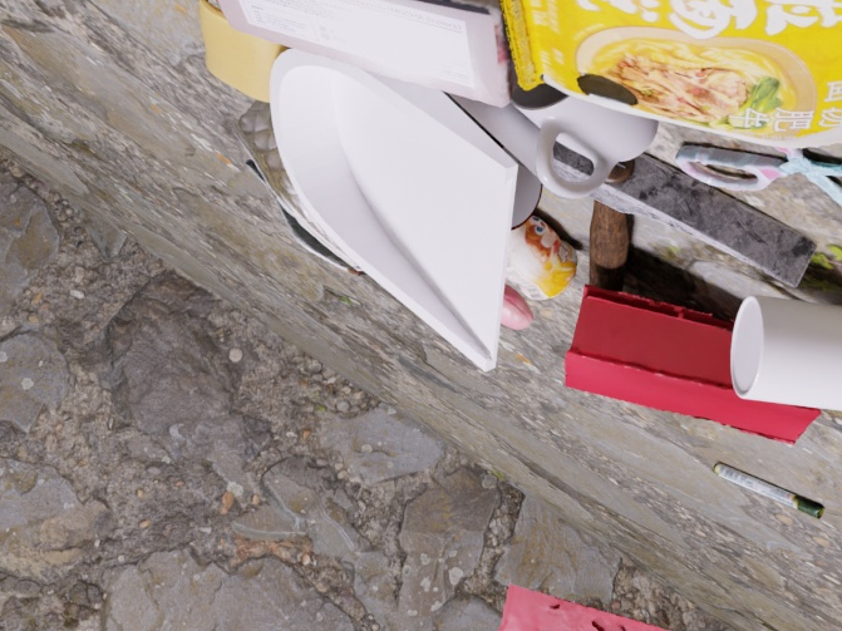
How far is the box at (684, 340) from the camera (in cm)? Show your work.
Edges: (568, 349), (819, 413)
Real span ≈ 24.4 cm
Span in the image = √((819 − 568)² + (413 − 349)²) = 259 px
Focal length ≈ 1150 px
Distance from the camera = focal length × real span ÷ span in the image = 1150 × 24.4 ÷ 259 = 108.3 cm
